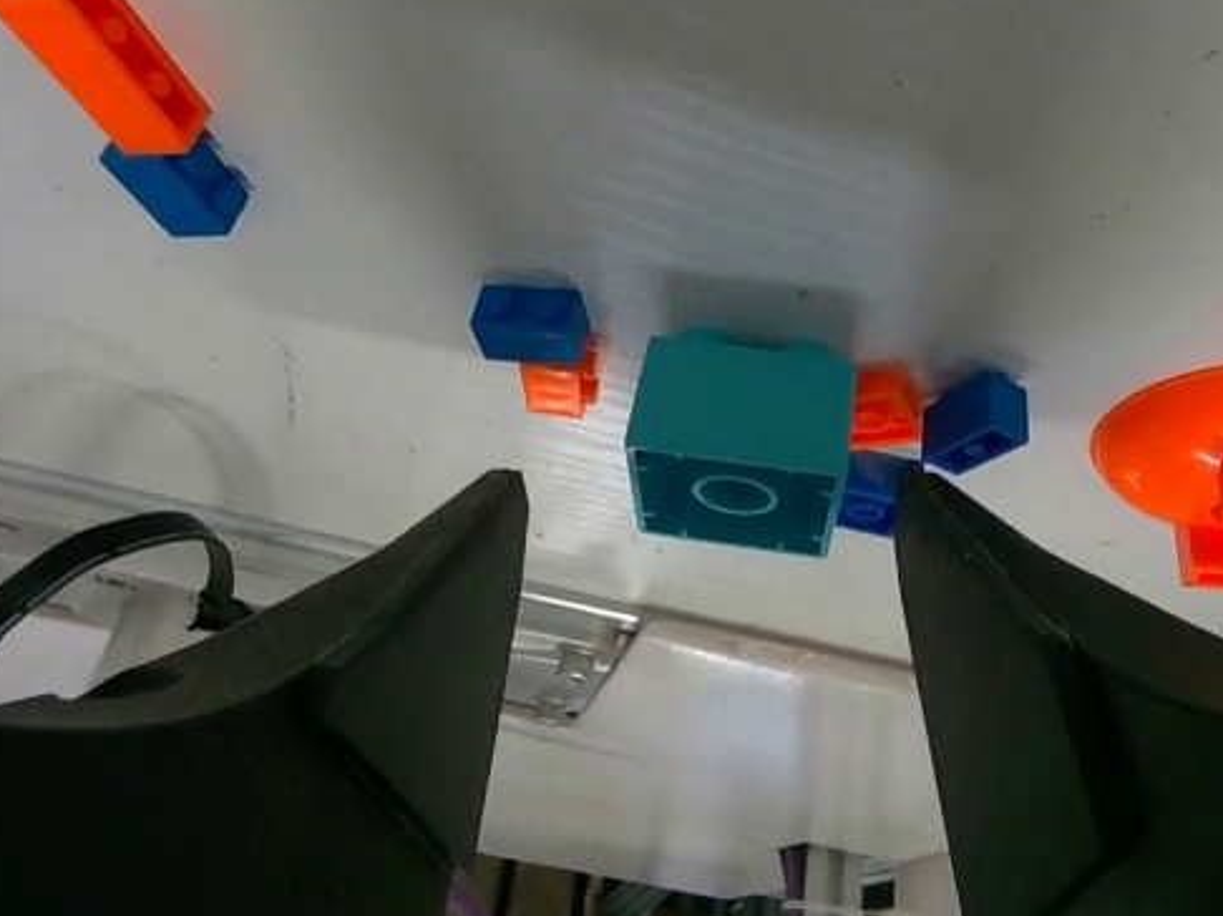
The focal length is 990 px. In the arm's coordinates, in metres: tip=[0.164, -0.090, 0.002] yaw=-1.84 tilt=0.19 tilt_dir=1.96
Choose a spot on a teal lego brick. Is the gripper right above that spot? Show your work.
Teal lego brick: at (738, 444)
Spot straight below the gripper: (708, 481)
Gap right in the picture ≈ 0.005 m
Gap up in the picture ≈ 0.014 m
Picture right, in the arm's axes = (cos(yaw), sin(yaw)) = (cos(-1.84), sin(-1.84)) = (-0.266, -0.964)
Picture up, in the arm's axes = (-sin(yaw), cos(yaw)) = (0.964, -0.266)
Move = gap right × picture right + gap up × picture up = 0.005 × (-0.266, -0.964) + 0.014 × (0.964, -0.266) = (0.012, -0.009) m
New position = tip + move = (0.164, -0.090) + (0.012, -0.009) = (0.176, -0.099) m
Distance to move = √(0.012² + (-0.009)²) = 0.015 m
Lined up (within 0.02 m)? 0.015 < 0.02, so yes
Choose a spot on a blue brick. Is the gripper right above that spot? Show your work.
Blue brick: at (977, 418)
Spot straight below the gripper: (708, 481)
Gap right in the picture ≈ 0.039 m
Gap up in the picture ≈ 0.006 m
Picture right, in the arm's axes = (cos(yaw), sin(yaw)) = (cos(-1.84), sin(-1.84)) = (-0.266, -0.964)
Picture up, in the arm's axes = (-sin(yaw), cos(yaw)) = (0.964, -0.266)
Move = gap right × picture right + gap up × picture up = 0.039 × (-0.266, -0.964) + 0.006 × (0.964, -0.266) = (-0.005, -0.039) m
New position = tip + move = (0.164, -0.090) + (-0.005, -0.039) = (0.159, -0.129) m
Distance to move = √((-0.005)² + (-0.039)²) = 0.039 m
Lined up (within 0.02 m)? 0.039 ≥ 0.02, so no
